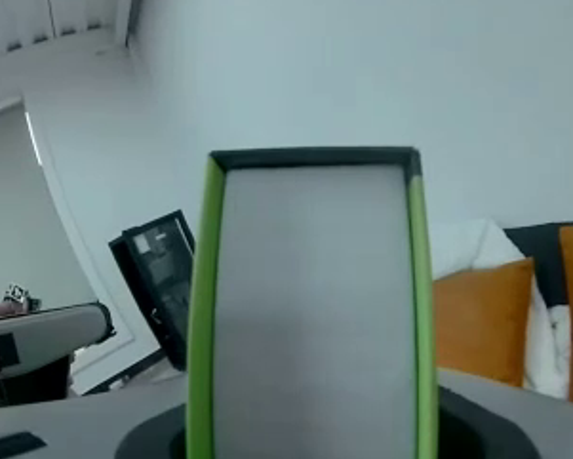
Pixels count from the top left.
How far into the scene is the book at (311,322), counting from the camera? Measure in centimetres.
=> ~6.7 cm
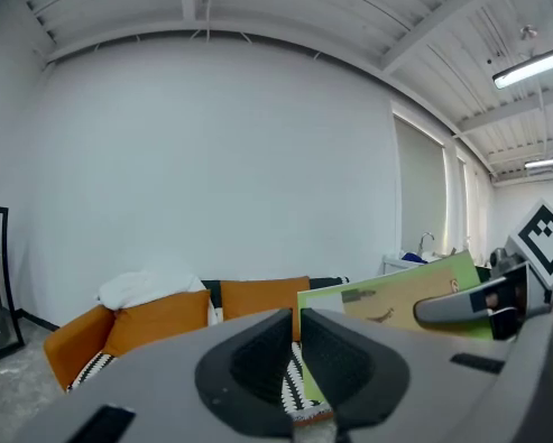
How far into the scene is the point at (186,86), counting from the camera? Measure in centimetres.
=> ~98.4 cm
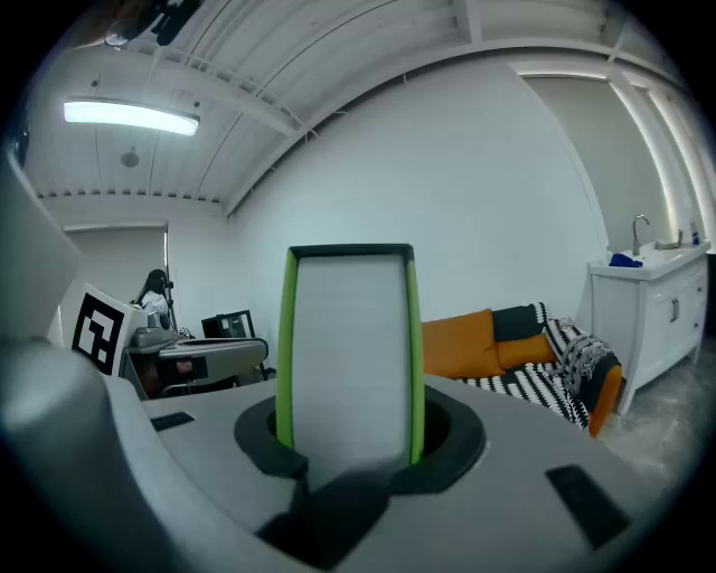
How far into the scene is the book at (349,353), counting from the camera? Measure in centimetres.
=> ~6.5 cm
